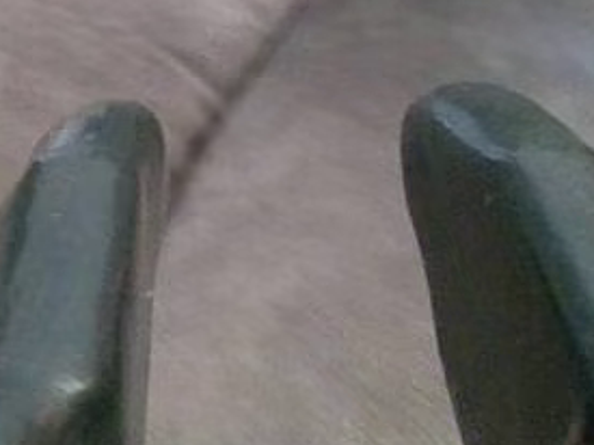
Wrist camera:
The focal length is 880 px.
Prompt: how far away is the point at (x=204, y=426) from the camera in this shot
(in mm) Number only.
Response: 346

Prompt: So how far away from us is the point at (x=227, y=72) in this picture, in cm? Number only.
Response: 47.7

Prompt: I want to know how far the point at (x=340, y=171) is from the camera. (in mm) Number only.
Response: 415

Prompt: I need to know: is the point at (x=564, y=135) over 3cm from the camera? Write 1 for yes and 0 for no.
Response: 1

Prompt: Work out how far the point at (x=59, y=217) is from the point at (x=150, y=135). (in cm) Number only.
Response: 2.3

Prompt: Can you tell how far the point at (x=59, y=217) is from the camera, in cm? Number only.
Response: 6.6

